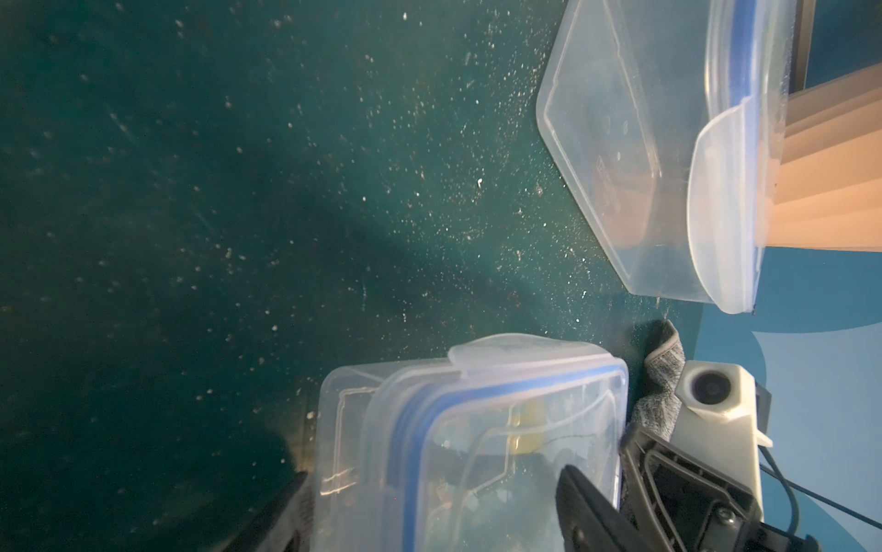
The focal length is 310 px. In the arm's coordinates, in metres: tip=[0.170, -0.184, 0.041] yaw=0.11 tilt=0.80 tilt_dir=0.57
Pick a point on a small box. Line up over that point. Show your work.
Small box: at (334, 411)
Going straight down, the gripper lands at: (378, 431)
Offset right in the image ≈ -0.017 m
Offset up in the image ≈ 0.014 m
Image right, in the arm's axes = (cos(yaw), sin(yaw)) = (cos(0.11), sin(0.11)) = (0.994, 0.110)
Image up, in the arm's axes = (-sin(yaw), cos(yaw)) = (-0.110, 0.994)
Move = offset right × image right + offset up × image up = -0.017 × (0.994, 0.110) + 0.014 × (-0.110, 0.994) = (-0.018, 0.012) m
Target = tip + move = (0.170, -0.184) + (-0.018, 0.012) = (0.152, -0.172) m
Length of the move = √((-0.018)² + 0.012²) = 0.022 m
Lined up to begin with (within 0.02 m)? 0.022 ≥ 0.02, so no
